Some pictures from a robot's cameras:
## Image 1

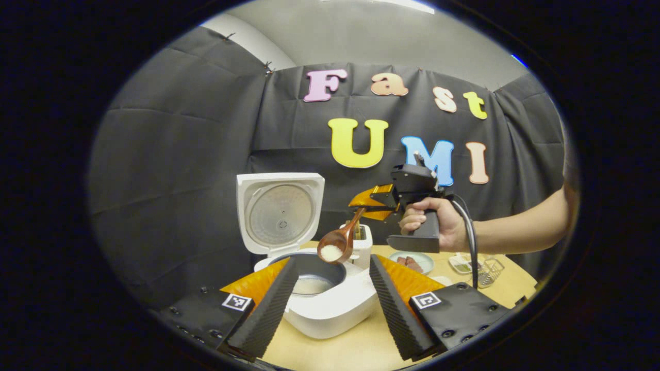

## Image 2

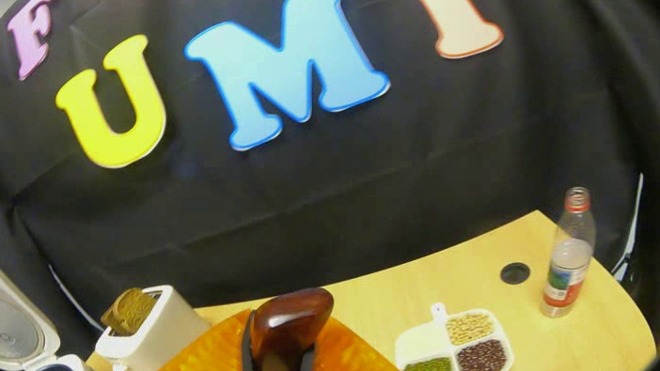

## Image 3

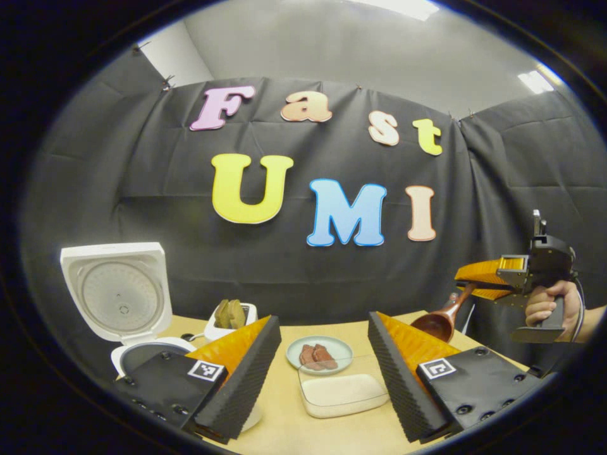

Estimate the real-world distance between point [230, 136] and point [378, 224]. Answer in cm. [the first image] Roughly 108.6 centimeters
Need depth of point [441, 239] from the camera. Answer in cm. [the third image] Roughly 90.4 centimeters
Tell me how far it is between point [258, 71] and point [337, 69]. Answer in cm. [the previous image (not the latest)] Roughly 15.6 centimeters
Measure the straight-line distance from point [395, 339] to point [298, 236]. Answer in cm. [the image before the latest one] Roughly 34.1 centimeters
